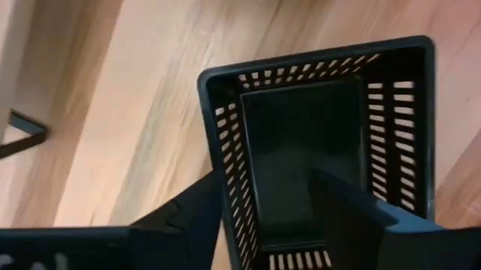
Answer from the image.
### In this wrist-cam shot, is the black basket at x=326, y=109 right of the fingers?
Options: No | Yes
Yes

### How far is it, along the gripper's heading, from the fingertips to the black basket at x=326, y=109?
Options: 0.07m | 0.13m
0.07m

